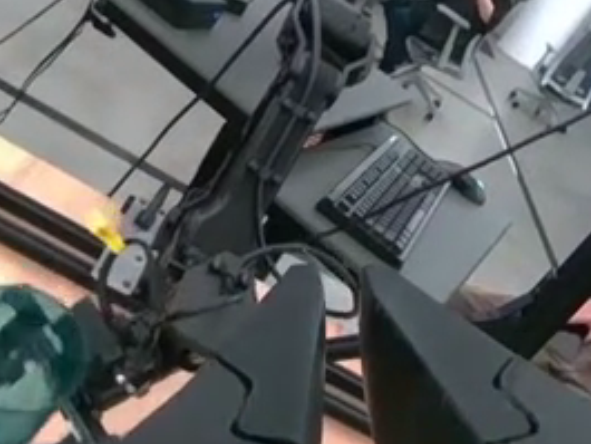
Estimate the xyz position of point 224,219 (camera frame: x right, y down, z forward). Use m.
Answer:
(-0.061, -0.003, 0.615)

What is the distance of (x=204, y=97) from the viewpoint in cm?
110.5

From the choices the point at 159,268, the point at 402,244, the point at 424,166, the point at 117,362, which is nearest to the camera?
the point at 117,362

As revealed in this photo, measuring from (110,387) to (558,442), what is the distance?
1.657 ft

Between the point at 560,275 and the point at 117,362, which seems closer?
the point at 117,362

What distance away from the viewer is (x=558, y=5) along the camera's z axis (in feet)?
17.58

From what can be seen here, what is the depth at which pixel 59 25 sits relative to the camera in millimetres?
3327

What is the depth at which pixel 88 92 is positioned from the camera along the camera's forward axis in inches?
117.55

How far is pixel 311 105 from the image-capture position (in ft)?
2.02

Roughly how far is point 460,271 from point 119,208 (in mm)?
598

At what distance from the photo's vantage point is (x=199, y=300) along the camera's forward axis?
524mm

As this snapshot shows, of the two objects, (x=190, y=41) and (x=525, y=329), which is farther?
(x=190, y=41)

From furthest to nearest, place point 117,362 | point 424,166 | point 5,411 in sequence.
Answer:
point 424,166 > point 117,362 > point 5,411

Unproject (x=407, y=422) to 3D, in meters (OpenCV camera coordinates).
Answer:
(0.012, 0.022, 0.083)

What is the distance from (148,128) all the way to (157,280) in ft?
8.31

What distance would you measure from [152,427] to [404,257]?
108.3cm

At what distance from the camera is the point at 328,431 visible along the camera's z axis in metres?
0.86

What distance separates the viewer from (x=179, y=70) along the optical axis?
1.12m

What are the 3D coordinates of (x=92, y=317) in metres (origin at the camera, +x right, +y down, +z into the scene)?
(-0.144, 0.068, 0.514)

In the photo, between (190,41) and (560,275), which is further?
(190,41)

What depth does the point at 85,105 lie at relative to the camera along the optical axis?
2.90 m

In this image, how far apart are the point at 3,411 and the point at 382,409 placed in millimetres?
417

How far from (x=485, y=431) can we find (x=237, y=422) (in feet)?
0.07
